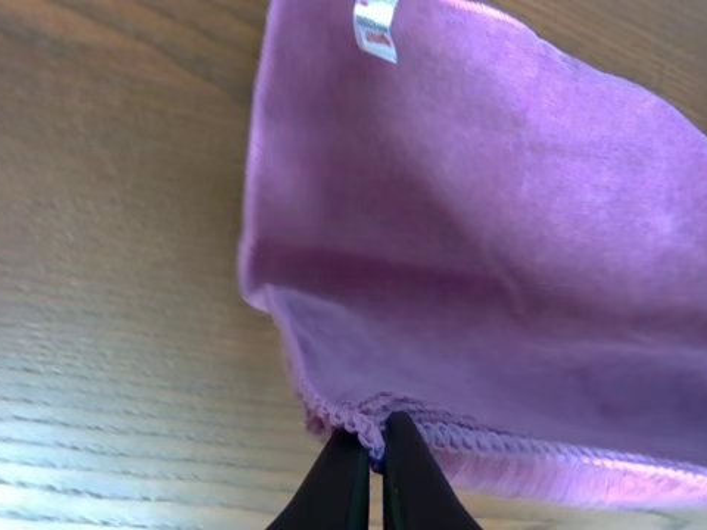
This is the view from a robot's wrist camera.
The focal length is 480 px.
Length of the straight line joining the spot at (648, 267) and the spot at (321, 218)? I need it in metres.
0.187 metres
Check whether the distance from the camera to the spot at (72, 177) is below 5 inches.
no
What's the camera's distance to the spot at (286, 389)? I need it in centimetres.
20.9 centimetres
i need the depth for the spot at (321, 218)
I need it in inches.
8.2 inches
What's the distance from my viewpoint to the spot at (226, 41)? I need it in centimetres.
20.8 centimetres
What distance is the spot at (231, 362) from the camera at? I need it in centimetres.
20.2 centimetres
